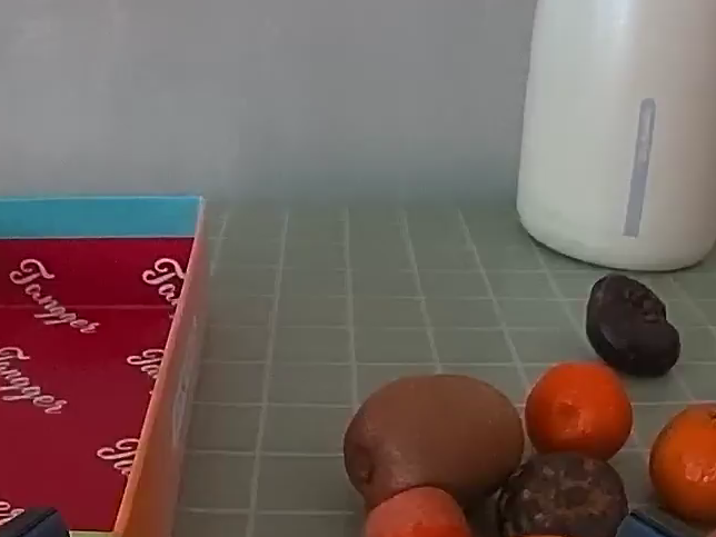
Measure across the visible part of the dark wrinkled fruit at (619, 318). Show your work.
Physical span ≈ 5.0 cm
Edges: (590, 292), (672, 366)
Span in the image = √((672 - 590)² + (366 - 292)²) = 110 px
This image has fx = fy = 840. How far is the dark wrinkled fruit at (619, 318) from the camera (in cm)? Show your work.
Depth = focal length · physical span / span in the image = 840 · 5.0 / 110 = 38.2 cm
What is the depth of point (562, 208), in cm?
46.4
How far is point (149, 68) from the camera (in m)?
0.54
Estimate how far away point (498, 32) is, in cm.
53.3
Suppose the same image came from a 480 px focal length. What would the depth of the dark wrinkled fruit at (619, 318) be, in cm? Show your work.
Depth = focal length · physical span / span in the image = 480 · 5.0 / 110 = 21.8 cm
